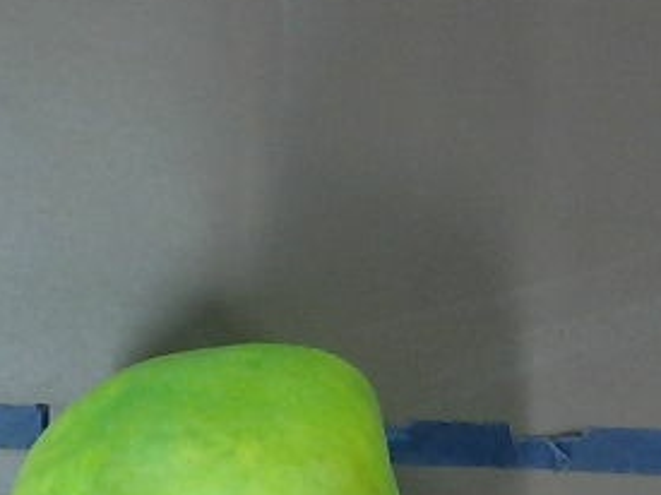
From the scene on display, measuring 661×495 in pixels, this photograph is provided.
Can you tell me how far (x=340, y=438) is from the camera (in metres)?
0.19

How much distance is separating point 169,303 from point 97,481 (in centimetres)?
6.0

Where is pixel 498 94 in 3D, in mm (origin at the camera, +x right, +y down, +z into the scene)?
(33, -31, 229)

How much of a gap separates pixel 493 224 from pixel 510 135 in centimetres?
1.8

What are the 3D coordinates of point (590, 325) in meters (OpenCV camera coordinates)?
(0.053, 0.016, 0.237)

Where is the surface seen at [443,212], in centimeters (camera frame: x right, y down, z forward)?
(2.3, -0.7, 23.3)

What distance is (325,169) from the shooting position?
0.756 feet

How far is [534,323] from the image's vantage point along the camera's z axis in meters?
0.24

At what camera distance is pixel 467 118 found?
0.753 feet

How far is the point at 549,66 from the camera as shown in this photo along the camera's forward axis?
0.748 ft

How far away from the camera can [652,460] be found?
0.24 m

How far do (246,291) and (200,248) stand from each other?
0.01m

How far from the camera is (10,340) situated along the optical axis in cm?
23.5

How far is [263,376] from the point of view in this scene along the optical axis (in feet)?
0.62

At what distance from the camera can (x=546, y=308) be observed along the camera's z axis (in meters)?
0.24

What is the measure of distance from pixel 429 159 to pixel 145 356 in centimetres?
7.2

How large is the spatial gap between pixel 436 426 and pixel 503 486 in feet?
0.06

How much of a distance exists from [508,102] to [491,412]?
0.211 feet
